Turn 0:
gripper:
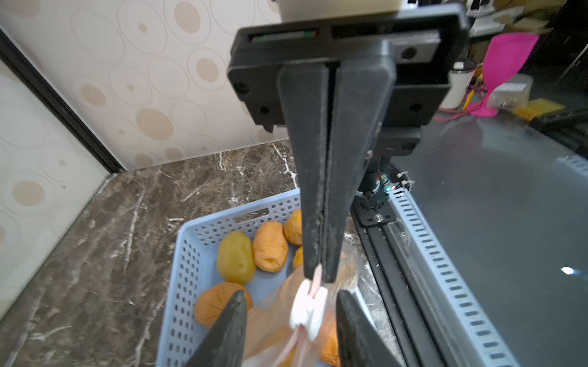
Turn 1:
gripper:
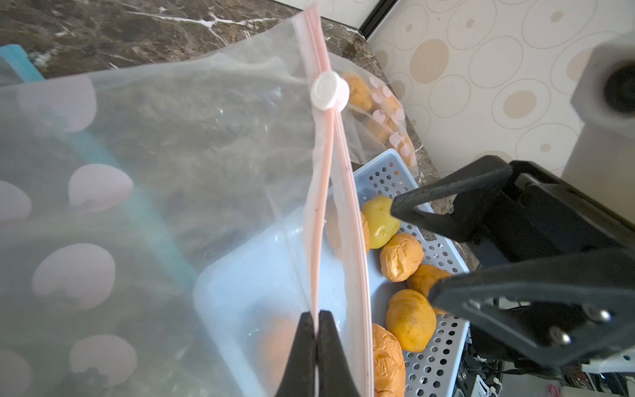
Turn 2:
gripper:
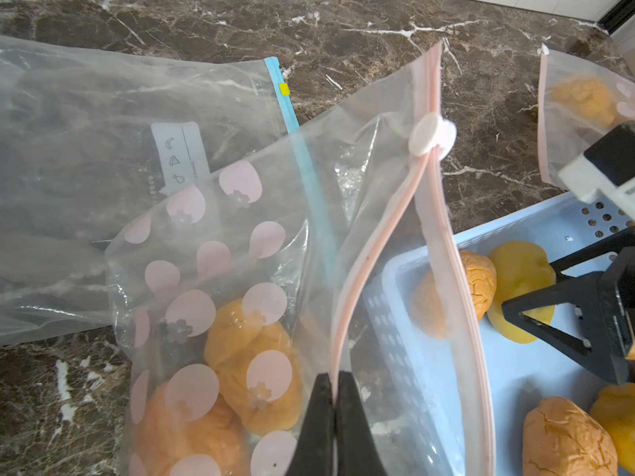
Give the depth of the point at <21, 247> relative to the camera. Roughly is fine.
The camera sees the point at <21, 247> at a depth of 22 cm.
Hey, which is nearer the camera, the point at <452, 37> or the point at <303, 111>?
Checking the point at <452, 37> against the point at <303, 111>, the one with less depth is the point at <303, 111>.
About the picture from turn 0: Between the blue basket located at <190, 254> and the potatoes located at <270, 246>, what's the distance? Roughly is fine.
distance from the blue basket located at <190, 254> to the potatoes located at <270, 246> is roughly 15 cm
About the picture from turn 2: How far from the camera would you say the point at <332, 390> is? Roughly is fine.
The distance between the camera and the point at <332, 390> comes out to 8 cm.
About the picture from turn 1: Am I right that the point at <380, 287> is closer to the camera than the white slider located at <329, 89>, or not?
No
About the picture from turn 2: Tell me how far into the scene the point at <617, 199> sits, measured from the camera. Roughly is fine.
Looking through the camera, the point at <617, 199> is about 17 cm away.
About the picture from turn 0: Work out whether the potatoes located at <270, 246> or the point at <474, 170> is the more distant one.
For the potatoes located at <270, 246> versus the point at <474, 170>, the deeper object is the point at <474, 170>.
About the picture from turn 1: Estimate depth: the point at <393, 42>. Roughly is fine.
The distance between the camera and the point at <393, 42> comes out to 70 cm.
